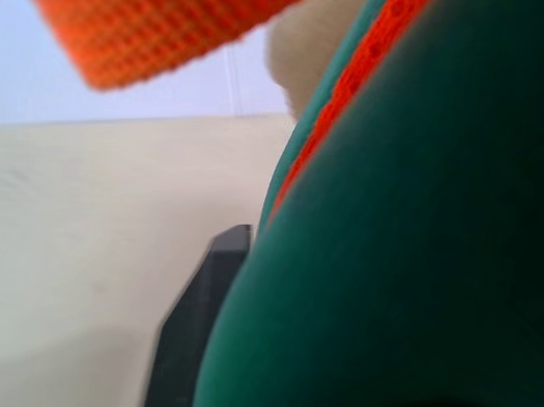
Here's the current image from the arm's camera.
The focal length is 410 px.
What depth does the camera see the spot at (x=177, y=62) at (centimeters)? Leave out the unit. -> 7.5
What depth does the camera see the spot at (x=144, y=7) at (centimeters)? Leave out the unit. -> 6.6
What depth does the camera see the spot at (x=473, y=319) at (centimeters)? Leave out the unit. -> 5.8
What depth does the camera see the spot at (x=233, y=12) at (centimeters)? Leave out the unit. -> 6.8
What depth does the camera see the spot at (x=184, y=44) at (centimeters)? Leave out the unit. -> 7.0
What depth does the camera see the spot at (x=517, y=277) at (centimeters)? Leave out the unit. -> 5.9
